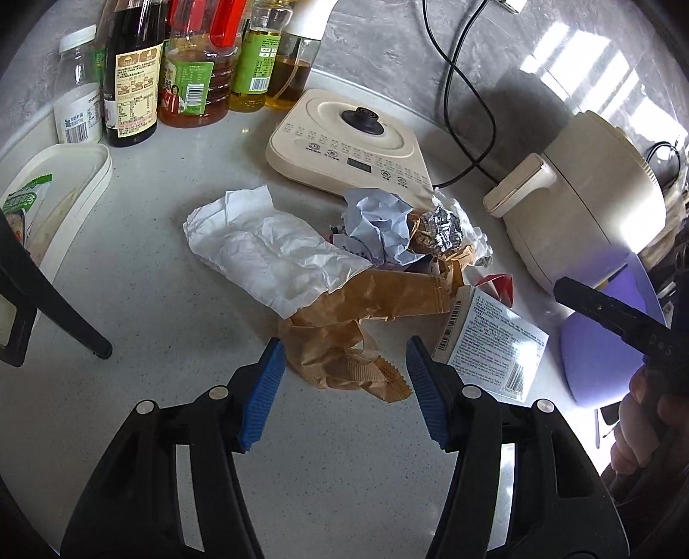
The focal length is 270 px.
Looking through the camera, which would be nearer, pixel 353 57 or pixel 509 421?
pixel 509 421

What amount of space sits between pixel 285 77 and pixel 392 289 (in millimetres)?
298

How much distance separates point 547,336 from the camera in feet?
0.58

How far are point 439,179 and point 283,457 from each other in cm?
37.3

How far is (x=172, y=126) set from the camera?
0.672ft

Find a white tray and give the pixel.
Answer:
[87,172]

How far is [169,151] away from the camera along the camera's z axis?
0.19 m

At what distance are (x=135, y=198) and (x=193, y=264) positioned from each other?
0.09m

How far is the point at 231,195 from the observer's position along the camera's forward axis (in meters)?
0.16

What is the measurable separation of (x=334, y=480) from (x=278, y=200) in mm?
203

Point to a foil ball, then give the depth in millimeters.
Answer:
(444,228), 217 millimeters

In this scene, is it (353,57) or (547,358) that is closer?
(547,358)

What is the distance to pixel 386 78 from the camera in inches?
12.30

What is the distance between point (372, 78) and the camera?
31.5 centimetres

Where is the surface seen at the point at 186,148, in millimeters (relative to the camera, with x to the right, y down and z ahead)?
(-150, -121, 198)

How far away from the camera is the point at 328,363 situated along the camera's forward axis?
123 mm

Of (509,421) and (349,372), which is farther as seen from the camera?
(349,372)

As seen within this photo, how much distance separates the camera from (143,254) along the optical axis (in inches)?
5.35

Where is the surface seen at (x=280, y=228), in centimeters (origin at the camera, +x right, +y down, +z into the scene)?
(-4.0, -3.0, 16.3)
